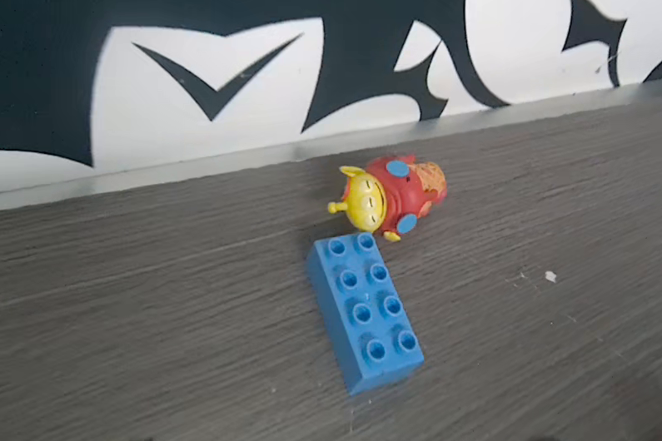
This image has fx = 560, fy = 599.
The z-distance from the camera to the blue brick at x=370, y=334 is 25 cm.
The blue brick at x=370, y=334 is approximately 4 cm in width.
